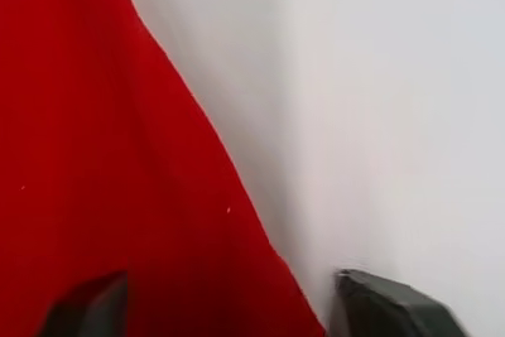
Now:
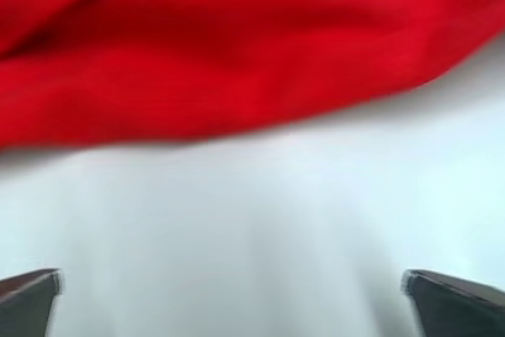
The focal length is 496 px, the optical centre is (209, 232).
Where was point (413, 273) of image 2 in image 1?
on the gripper
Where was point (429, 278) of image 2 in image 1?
on the gripper
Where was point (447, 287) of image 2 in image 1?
on the gripper
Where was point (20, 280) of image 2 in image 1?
on the gripper
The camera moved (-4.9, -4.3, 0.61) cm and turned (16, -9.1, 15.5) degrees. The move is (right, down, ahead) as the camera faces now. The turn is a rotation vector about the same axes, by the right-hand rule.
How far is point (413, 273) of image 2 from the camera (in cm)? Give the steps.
Same point in image 1: it moves with the camera, so can't triangulate
Depth ~ 10.1 cm
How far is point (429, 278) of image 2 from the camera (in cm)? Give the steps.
Same point in image 1: it moves with the camera, so can't triangulate
Depth ~ 9.4 cm
